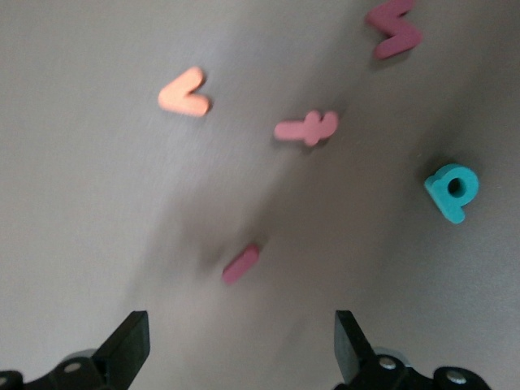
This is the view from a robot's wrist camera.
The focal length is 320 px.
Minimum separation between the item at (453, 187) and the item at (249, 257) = 104 mm
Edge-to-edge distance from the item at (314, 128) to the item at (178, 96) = 37 mm
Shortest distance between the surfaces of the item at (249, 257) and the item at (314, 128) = 66 mm
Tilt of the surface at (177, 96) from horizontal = 4°
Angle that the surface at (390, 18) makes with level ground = 11°
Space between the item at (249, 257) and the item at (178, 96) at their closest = 81 mm
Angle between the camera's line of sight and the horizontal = 75°
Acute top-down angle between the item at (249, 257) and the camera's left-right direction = 47°
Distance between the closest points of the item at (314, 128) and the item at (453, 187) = 62 mm
